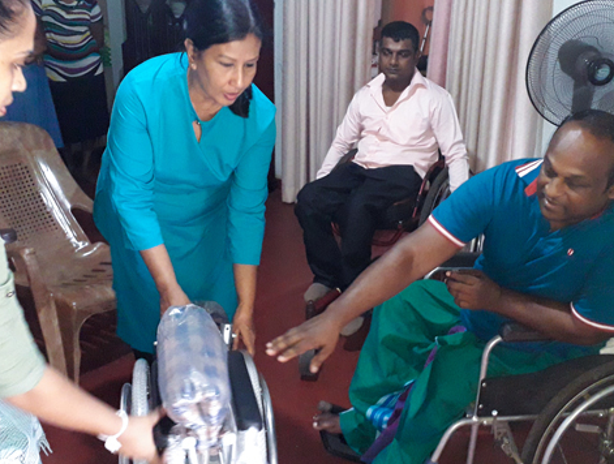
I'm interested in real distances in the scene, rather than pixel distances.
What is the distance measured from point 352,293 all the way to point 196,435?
720mm

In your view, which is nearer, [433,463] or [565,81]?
[433,463]

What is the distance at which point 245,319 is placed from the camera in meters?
1.61

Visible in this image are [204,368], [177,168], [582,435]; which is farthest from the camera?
[582,435]

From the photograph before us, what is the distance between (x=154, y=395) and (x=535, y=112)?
2.42m

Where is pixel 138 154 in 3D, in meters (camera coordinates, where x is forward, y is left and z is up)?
(1.50, 0.39, 0.18)

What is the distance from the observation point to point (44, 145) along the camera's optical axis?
8.54ft

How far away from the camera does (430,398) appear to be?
160 cm

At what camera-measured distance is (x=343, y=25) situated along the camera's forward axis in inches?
145

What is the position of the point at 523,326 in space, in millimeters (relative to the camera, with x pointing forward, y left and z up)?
(1500, -489, -213)

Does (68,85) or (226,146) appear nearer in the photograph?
(226,146)

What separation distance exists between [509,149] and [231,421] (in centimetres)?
249

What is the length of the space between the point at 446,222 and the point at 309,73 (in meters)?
2.46

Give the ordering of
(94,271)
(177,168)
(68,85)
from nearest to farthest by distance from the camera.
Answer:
(177,168), (94,271), (68,85)

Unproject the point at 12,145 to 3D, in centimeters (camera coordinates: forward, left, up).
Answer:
(253, 115, 34)

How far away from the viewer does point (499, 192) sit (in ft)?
5.45

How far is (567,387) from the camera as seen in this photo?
1391mm

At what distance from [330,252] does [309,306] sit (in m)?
0.30

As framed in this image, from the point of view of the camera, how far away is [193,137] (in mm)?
1529

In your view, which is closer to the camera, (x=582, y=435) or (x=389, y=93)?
(x=582, y=435)

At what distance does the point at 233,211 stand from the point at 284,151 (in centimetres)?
254

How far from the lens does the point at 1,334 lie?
0.75 meters

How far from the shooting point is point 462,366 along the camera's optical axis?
1.62 metres
